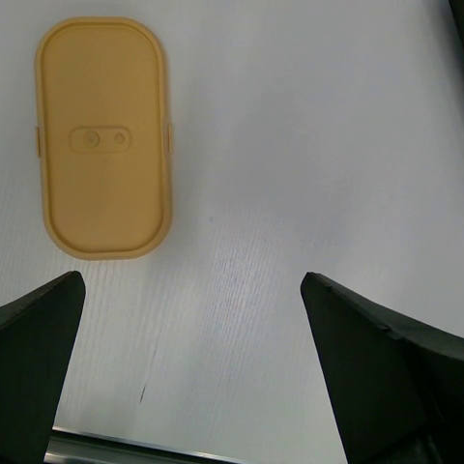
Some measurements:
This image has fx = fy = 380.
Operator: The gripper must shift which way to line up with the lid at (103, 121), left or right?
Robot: Left.
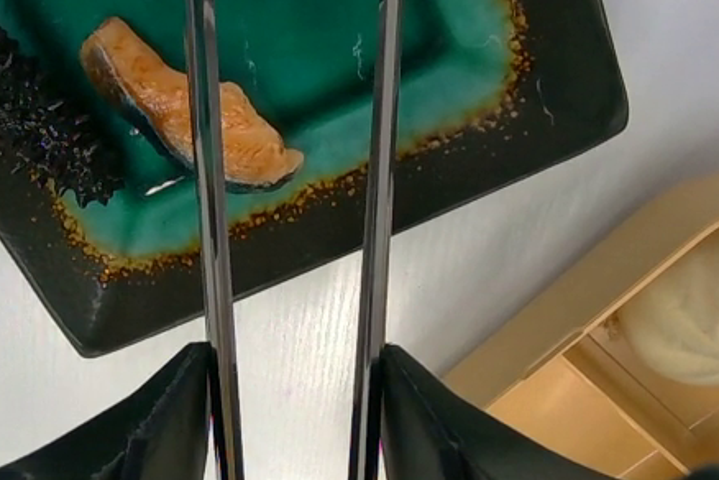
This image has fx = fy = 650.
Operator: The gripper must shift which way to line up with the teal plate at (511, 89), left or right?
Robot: Right.
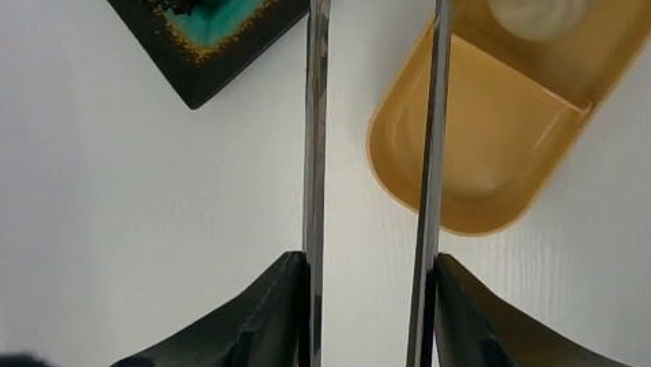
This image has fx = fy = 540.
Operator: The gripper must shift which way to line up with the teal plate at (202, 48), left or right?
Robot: Left.
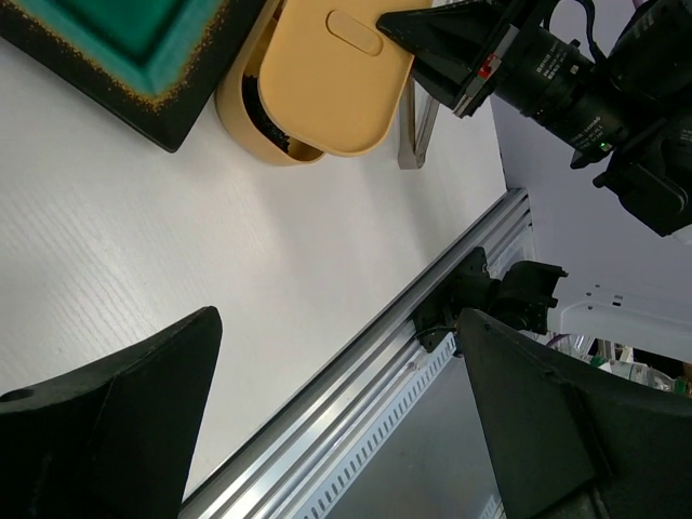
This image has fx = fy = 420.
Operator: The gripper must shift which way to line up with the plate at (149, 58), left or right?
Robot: Left.
